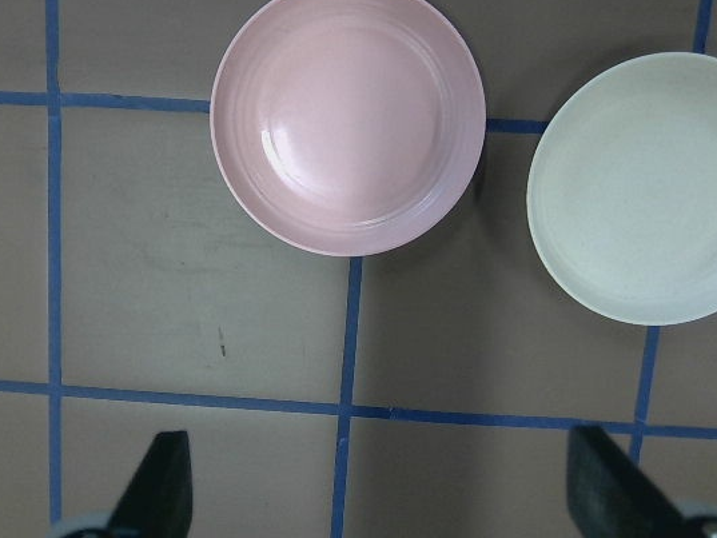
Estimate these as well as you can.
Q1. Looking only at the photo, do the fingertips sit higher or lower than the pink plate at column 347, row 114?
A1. Lower

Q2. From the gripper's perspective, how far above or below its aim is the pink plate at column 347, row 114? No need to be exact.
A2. 10 centimeters up

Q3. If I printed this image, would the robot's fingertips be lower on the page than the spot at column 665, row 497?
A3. No

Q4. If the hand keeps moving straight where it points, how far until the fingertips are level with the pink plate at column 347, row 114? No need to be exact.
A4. Around 33 centimeters

